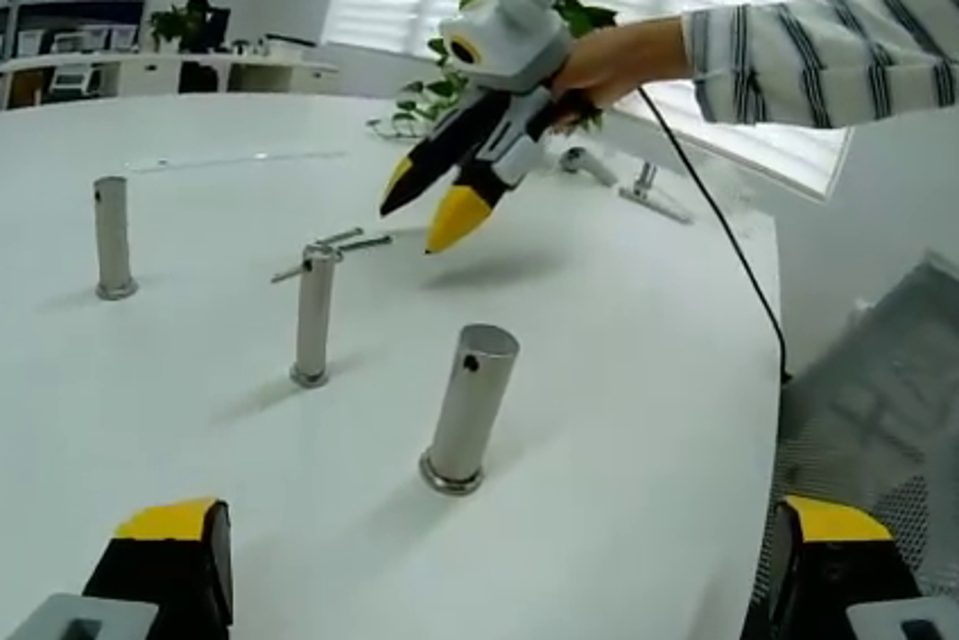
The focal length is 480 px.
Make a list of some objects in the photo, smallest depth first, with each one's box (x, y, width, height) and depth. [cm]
silver metal cylinder: [421, 326, 99, 169]; 14.8 cm
silver metal cylinder: [292, 244, 50, 145]; 18.3 cm
silver metal cylinder: [93, 176, 43, 125]; 20.3 cm

